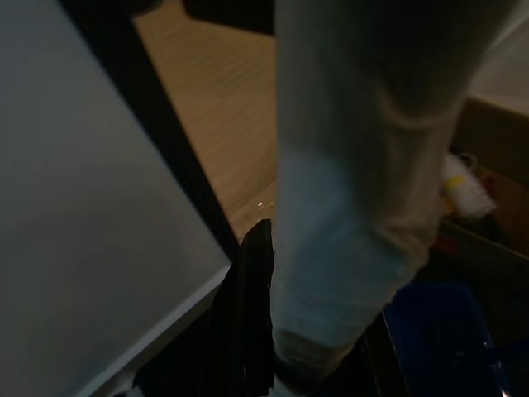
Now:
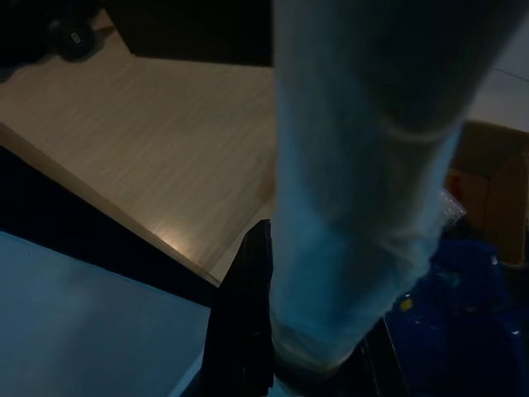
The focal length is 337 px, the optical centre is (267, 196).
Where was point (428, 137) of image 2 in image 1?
on the gripper
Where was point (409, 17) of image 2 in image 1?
on the gripper
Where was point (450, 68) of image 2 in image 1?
on the gripper
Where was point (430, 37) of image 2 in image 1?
on the gripper
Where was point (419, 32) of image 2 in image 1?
on the gripper
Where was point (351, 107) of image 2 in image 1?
on the gripper
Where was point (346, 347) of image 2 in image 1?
on the gripper
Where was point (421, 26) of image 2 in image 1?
on the gripper
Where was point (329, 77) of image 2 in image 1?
on the gripper
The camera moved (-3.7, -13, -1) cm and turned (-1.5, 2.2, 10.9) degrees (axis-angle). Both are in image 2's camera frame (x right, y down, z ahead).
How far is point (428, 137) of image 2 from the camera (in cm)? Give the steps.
In image 1: it moves with the camera, so can't triangulate
Estimated depth ≈ 4.4 cm
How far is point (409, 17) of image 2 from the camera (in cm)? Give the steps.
In image 1: it moves with the camera, so can't triangulate
Estimated depth ≈ 3.7 cm
